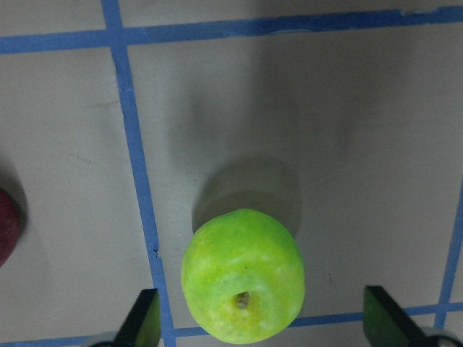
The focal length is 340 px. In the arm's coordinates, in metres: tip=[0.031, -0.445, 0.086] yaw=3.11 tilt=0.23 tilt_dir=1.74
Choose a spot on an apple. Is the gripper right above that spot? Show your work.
Apple: at (243, 285)
Where the gripper would land: (252, 254)
Gap right in the image ≈ -0.005 m
Gap up in the image ≈ -0.018 m
Image right, in the arm's axes = (cos(yaw), sin(yaw)) = (cos(3.11), sin(3.11)) = (-1.000, 0.032)
Image up, in the arm's axes = (-sin(yaw), cos(yaw)) = (-0.032, -1.000)
Move = gap right × image right + gap up × image up = -0.005 × (-1.000, 0.032) + (-0.018) × (-0.032, -1.000) = (0.006, 0.018) m
New position = tip + move = (0.031, -0.445) + (0.006, 0.018) = (0.037, -0.427) m
Length of the move = √(0.006² + 0.018²) = 0.019 m
Lined up (within 0.02 m)? 0.019 < 0.02, so yes
